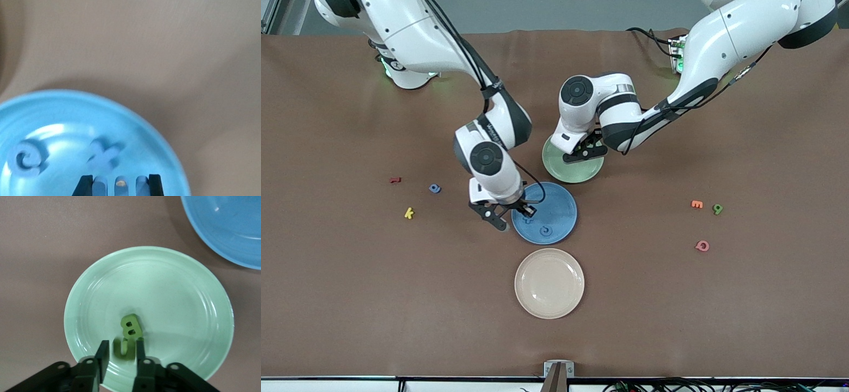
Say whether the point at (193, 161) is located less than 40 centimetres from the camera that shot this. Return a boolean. true
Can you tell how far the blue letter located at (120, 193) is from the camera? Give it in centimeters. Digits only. 14.8
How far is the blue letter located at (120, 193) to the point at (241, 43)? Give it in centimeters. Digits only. 14.4
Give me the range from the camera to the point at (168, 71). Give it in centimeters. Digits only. 19.5
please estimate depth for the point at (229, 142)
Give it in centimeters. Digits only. 20.1
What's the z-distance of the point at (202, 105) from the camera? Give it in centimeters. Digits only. 19.8
